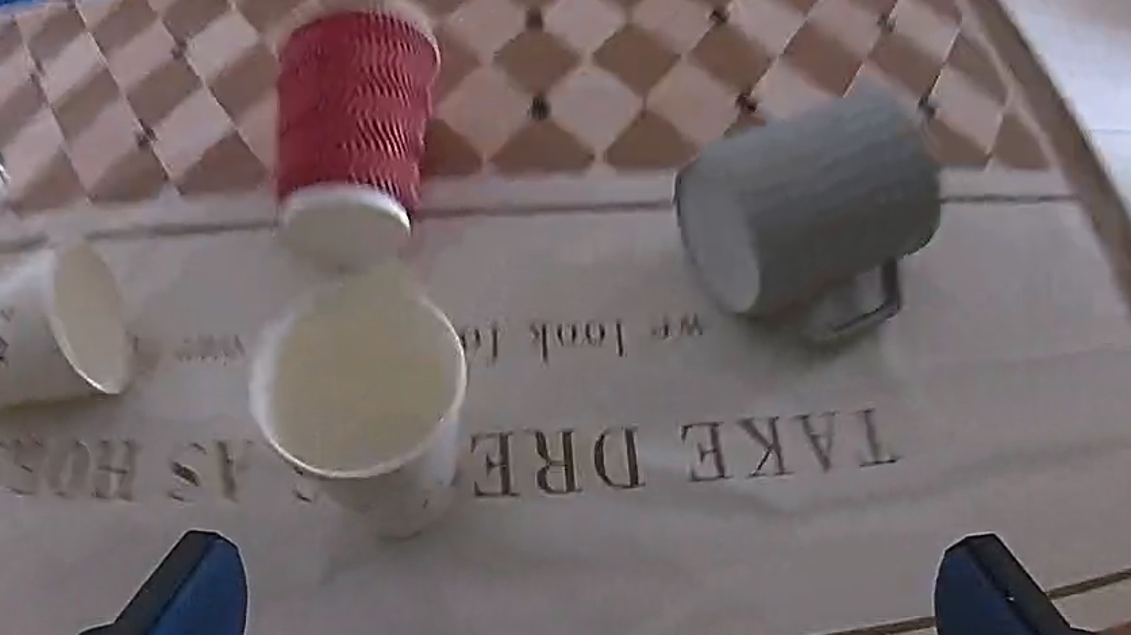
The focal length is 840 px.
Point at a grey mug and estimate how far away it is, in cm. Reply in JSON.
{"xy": [806, 207], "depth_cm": 34.5}
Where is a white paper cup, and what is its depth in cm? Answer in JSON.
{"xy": [362, 399], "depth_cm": 29.3}
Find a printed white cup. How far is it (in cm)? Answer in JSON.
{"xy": [35, 328], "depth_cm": 31.0}
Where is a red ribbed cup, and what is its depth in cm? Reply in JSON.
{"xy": [353, 126], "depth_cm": 37.4}
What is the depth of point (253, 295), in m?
0.399
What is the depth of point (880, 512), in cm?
34.5
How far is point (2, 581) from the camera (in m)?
0.305
